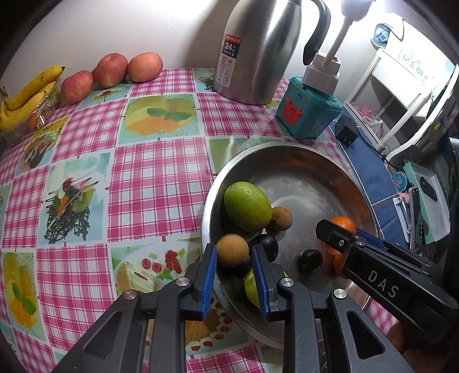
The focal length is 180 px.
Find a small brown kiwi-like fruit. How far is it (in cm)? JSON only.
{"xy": [231, 246], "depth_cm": 12.4}
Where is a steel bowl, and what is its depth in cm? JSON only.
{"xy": [298, 179], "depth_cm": 22.4}
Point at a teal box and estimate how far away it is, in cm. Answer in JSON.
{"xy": [306, 110], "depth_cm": 21.6}
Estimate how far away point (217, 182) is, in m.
0.16
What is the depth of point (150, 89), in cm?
25.1
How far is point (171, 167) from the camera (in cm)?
19.2
